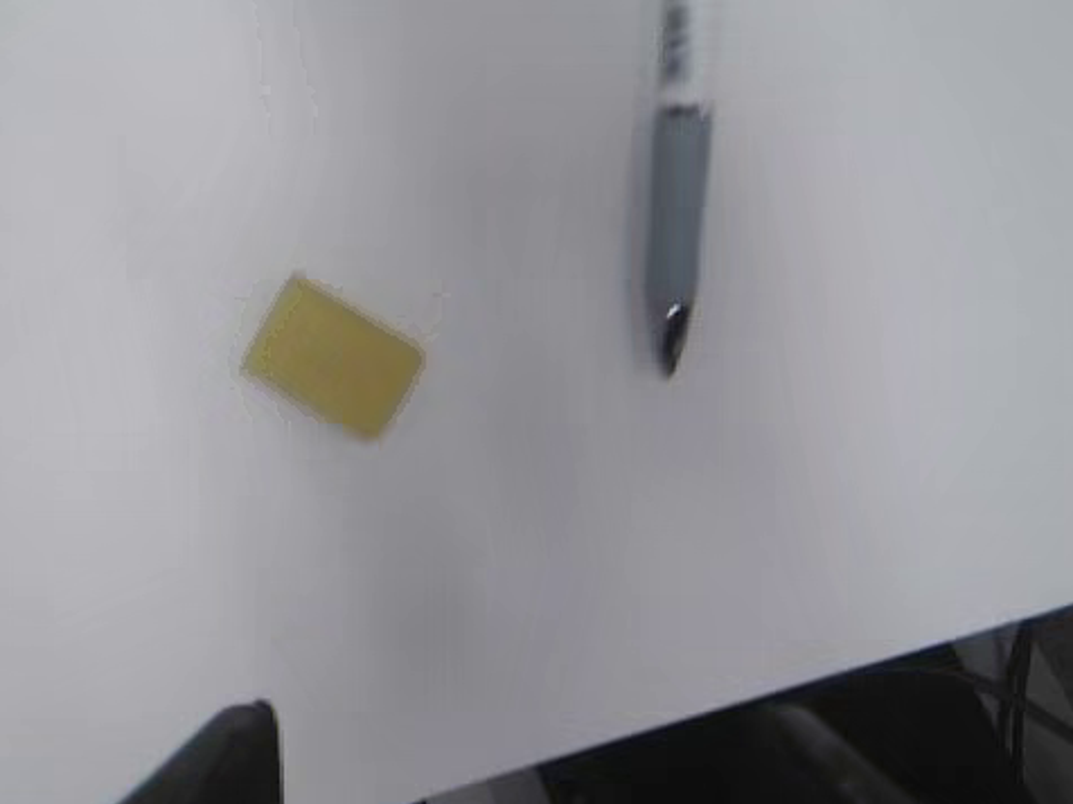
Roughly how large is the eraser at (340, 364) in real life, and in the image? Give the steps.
Real span ≈ 3.2 cm
Endpoints: (266, 319), (403, 402)
Span in the image = √((403 − 266)² + (402 − 319)²) = 160 px
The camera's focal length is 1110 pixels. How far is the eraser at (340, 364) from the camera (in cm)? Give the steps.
Distance = focal length × real span ÷ span in the image = 1110 × 3.2 ÷ 160 = 22.2 cm
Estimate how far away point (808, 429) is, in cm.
25.5
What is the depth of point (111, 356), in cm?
23.0
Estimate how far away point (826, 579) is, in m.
0.27
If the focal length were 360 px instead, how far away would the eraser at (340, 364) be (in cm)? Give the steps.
Distance = focal length × real span ÷ span in the image = 360 × 3.2 ÷ 160 = 7.2 cm
